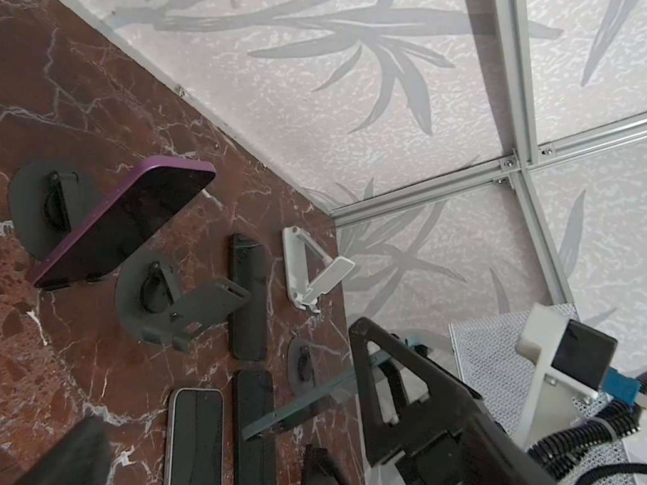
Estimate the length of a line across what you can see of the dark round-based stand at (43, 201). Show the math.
Actual span: about 6.5 cm
Edge pixels: (15, 230), (76, 169)
Apparent span = sqrt((76 - 15)^2 + (230 - 169)^2) = 86 px
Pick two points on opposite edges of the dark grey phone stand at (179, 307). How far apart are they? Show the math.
Actual span: about 9.8 cm
Edge pixels: (117, 283), (218, 323)
Apparent span = sqrt((218 - 117)^2 + (323 - 283)^2) = 109 px
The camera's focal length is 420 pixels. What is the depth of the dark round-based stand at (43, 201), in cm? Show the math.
Distance = focal length * actual span / apparent span = 420 * 6.5 / 86 = 31.7 cm
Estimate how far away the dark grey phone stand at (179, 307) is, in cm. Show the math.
Distance = focal length * actual span / apparent span = 420 * 9.8 / 109 = 37.8 cm
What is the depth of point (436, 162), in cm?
81.1
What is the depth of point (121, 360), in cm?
36.3
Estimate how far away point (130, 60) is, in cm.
47.3
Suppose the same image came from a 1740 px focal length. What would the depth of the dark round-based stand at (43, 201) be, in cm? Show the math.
Distance = focal length * actual span / apparent span = 1740 * 6.5 / 86 = 131.5 cm
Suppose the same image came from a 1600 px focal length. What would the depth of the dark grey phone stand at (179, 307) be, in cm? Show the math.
Distance = focal length * actual span / apparent span = 1600 * 9.8 / 109 = 143.9 cm
